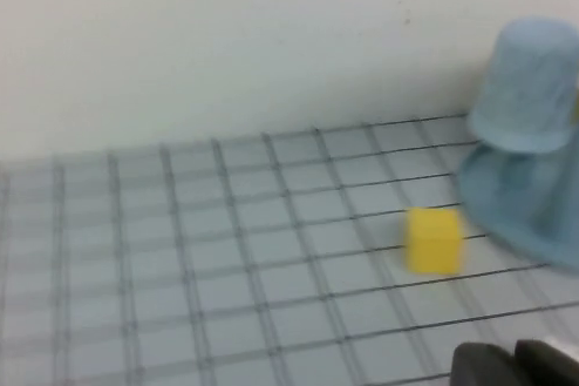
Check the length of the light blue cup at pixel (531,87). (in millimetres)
110

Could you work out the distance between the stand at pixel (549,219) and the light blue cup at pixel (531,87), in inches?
4.9

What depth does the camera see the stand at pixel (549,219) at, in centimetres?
61.6

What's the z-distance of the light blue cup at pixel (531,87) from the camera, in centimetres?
55.8

